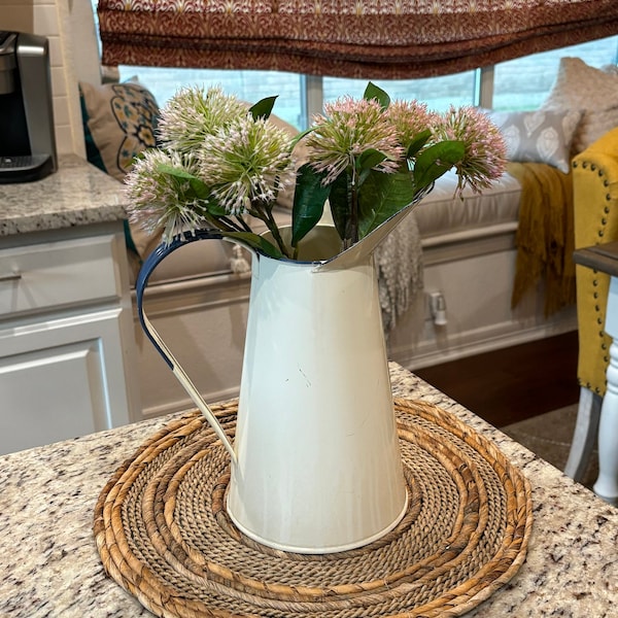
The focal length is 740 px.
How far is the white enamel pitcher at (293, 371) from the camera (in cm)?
57.2
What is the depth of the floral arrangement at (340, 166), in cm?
53.0
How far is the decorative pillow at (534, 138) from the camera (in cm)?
279.9
